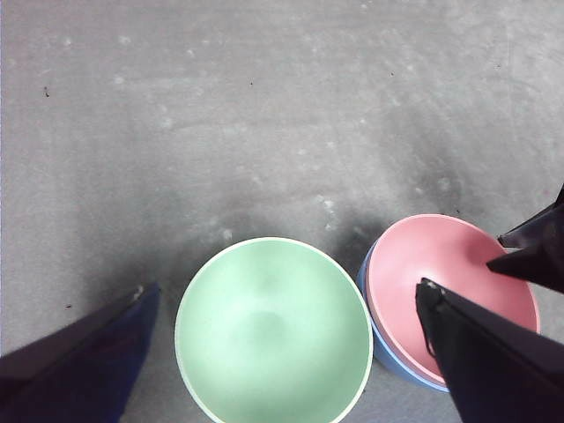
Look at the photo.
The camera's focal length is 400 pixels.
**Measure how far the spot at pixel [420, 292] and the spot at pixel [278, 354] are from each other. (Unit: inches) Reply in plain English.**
The distance is about 10 in.

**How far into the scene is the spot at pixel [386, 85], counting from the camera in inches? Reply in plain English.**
I'd estimate 24 in.

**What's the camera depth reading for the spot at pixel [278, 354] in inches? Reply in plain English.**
The camera is 14 in from the spot at pixel [278, 354].

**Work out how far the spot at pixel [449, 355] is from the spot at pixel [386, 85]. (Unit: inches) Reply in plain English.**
Approximately 22 in.

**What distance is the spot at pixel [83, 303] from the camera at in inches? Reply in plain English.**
14 in or so.

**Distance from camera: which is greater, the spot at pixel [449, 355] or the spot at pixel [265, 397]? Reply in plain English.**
That would be the spot at pixel [265, 397].

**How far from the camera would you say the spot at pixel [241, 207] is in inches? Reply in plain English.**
Estimated at 17 in.

